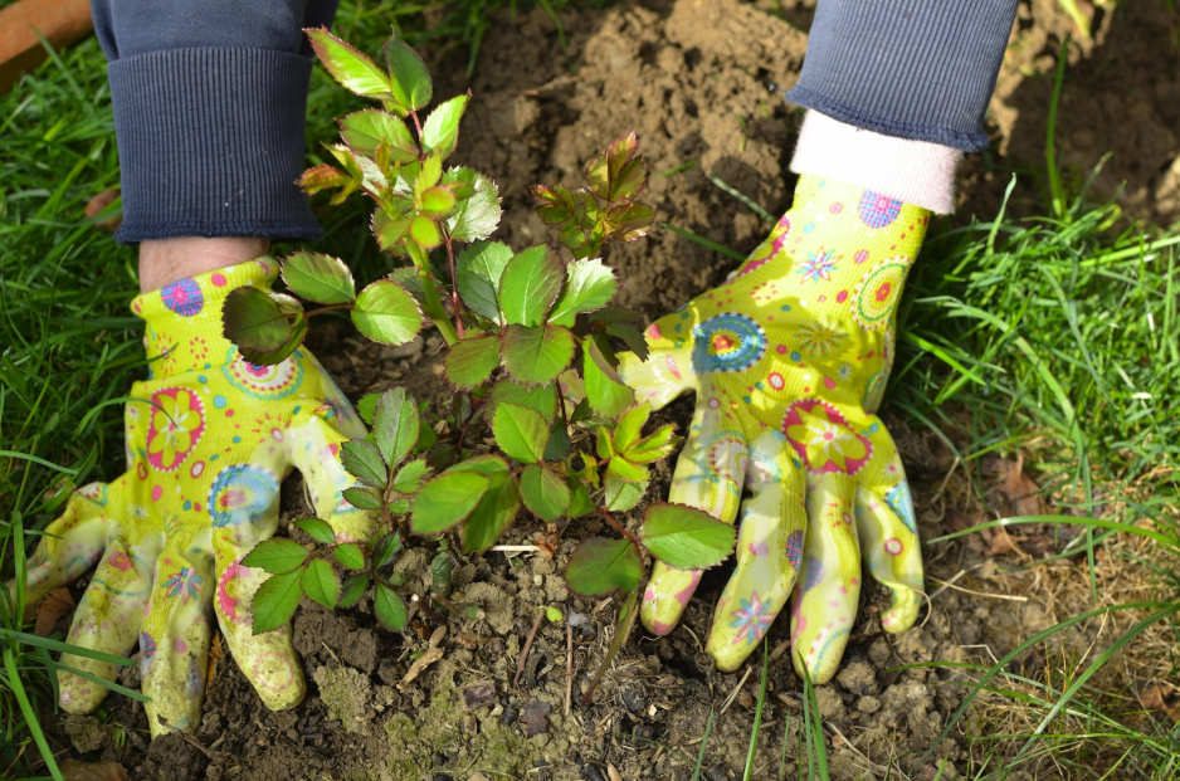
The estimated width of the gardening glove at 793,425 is 0.12 m.
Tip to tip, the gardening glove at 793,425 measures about 0.23 m.
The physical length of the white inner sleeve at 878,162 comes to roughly 0.08 m.
